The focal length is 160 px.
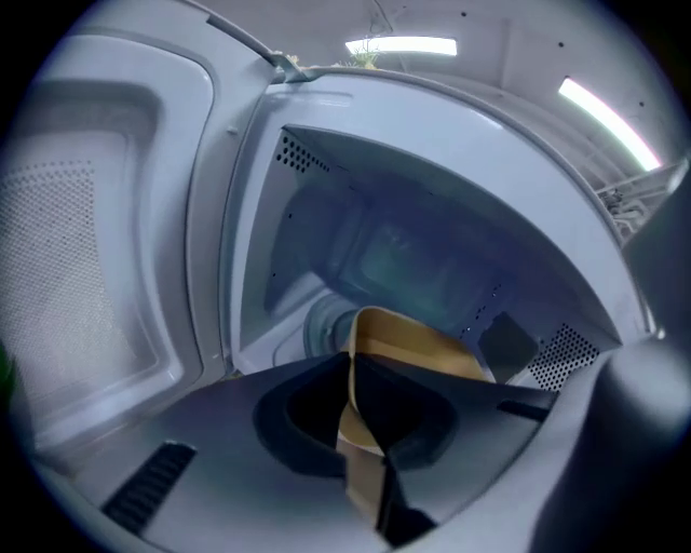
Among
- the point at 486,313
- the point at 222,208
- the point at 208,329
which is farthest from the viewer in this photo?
the point at 486,313

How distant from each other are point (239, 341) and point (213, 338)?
2.3 cm

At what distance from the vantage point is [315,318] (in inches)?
8.27

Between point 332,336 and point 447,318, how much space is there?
0.26m

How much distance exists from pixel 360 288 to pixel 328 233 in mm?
140

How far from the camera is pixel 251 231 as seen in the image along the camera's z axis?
0.08 meters

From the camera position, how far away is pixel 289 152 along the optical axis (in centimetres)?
7.5

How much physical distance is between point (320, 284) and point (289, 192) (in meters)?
0.19

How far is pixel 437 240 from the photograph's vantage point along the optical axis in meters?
0.28

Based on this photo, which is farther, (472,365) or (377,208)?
(377,208)

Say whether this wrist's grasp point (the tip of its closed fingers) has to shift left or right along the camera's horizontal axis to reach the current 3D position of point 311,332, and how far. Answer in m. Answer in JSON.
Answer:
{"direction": "left", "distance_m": 0.050}

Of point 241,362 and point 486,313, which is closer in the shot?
point 241,362

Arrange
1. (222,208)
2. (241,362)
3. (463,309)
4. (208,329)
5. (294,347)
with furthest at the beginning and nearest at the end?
1. (463,309)
2. (294,347)
3. (241,362)
4. (208,329)
5. (222,208)

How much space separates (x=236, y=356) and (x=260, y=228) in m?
0.12

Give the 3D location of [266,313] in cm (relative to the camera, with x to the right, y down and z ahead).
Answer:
(-7.8, 3.6, 14.5)

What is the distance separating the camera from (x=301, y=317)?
200 mm

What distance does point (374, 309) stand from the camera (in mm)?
146

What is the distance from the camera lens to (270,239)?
10.1 centimetres

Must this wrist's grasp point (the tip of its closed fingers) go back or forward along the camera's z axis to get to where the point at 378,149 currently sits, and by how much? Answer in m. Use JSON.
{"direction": "back", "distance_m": 0.052}

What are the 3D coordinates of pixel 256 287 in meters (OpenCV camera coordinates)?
(-0.067, 0.009, 0.111)

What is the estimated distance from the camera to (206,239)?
0.223ft

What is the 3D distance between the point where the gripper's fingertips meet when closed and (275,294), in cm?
10.0

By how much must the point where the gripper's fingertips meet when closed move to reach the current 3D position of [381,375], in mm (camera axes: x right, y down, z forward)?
(11, 0, -31)

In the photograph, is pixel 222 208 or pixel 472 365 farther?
pixel 472 365

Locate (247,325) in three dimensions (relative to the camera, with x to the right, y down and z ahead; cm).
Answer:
(-8.3, 4.1, 12.0)

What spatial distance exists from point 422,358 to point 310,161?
0.21m

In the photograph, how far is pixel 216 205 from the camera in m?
0.06
